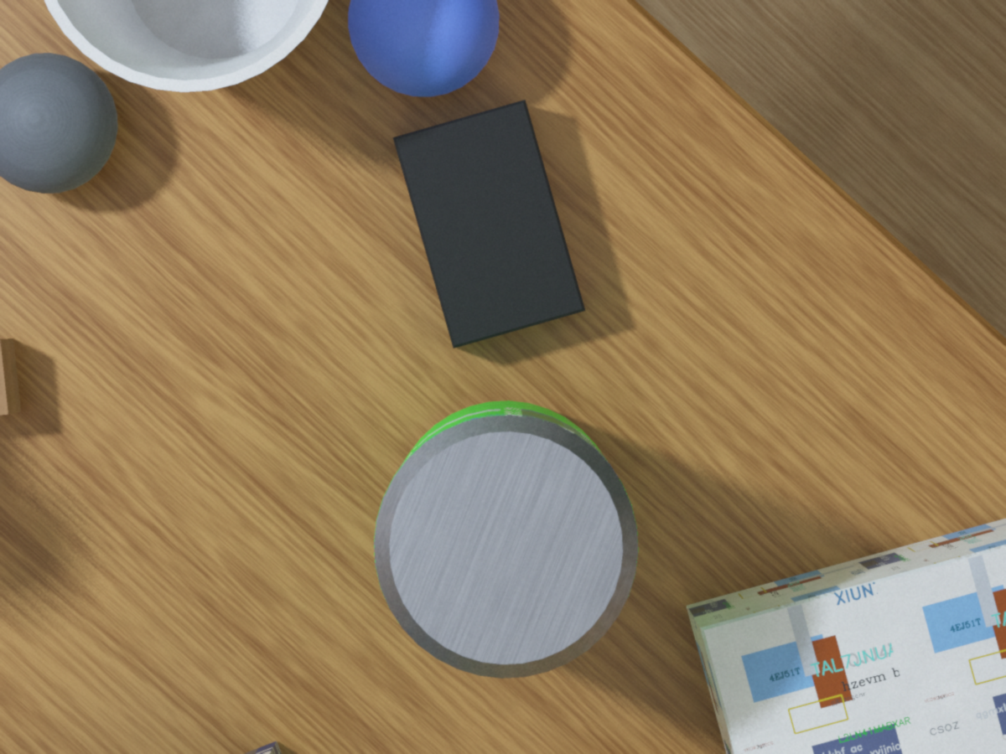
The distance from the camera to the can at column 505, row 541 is 0.701 m.
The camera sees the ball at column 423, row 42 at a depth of 0.779 m.
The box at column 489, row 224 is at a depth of 0.801 m.
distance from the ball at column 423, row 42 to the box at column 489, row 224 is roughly 0.056 m
